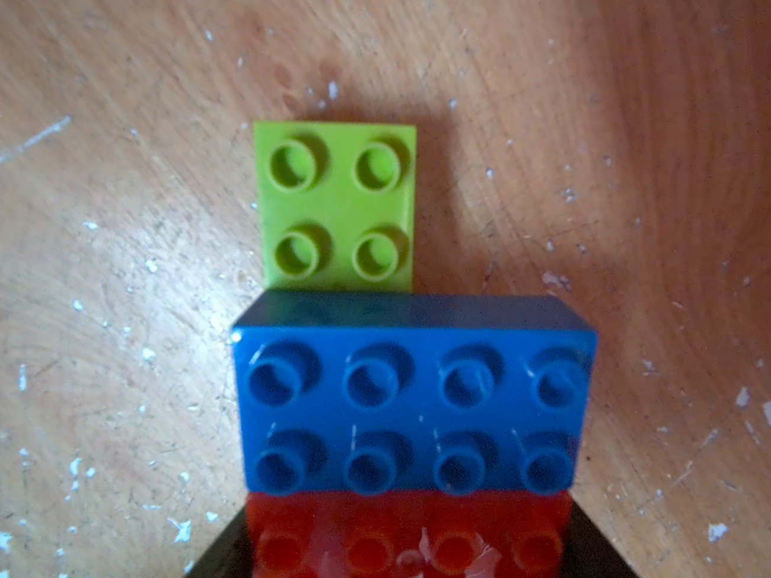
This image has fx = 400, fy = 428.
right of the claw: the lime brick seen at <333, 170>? No.
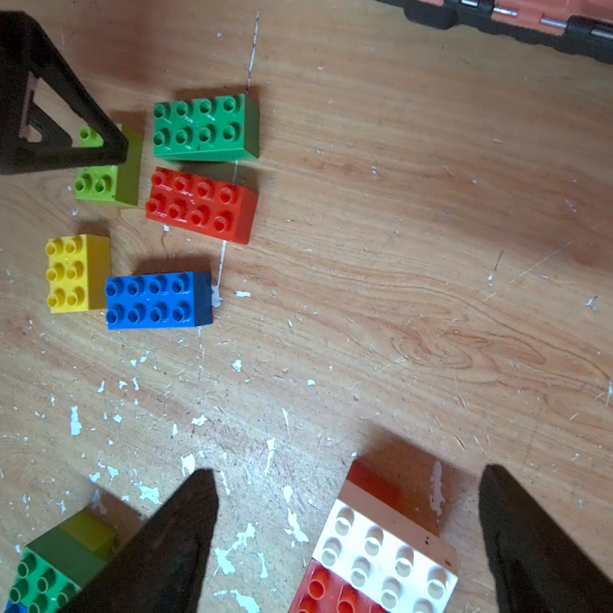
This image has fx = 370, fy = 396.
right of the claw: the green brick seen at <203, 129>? No.
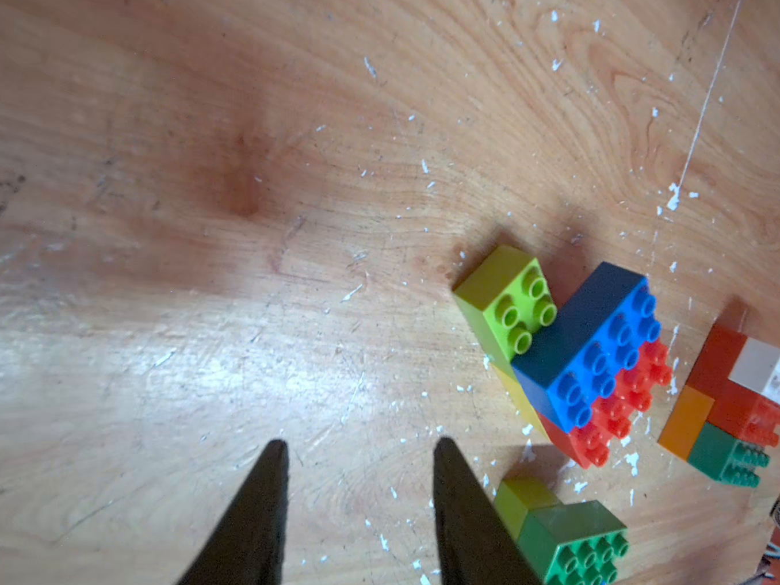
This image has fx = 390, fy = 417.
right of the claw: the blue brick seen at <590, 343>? Yes.
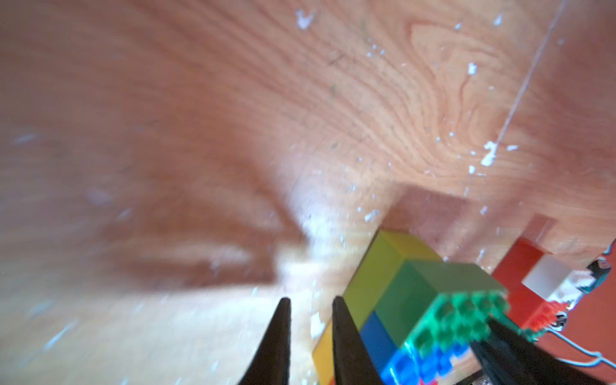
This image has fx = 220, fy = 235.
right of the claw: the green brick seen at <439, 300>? Yes.
